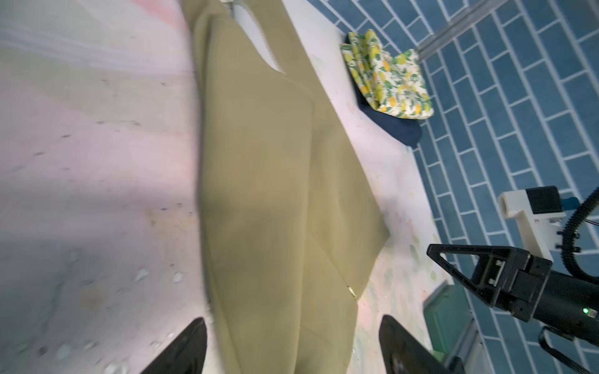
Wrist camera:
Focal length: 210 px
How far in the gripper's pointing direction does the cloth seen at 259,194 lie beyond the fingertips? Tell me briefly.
Roughly 11cm ahead of the tips.
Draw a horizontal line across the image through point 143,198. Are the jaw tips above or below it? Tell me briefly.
The jaw tips appear below point 143,198 in the image.
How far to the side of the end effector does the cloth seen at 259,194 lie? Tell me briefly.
Close to 3cm left.
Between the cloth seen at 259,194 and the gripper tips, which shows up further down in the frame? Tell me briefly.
The gripper tips are further down in the frame.
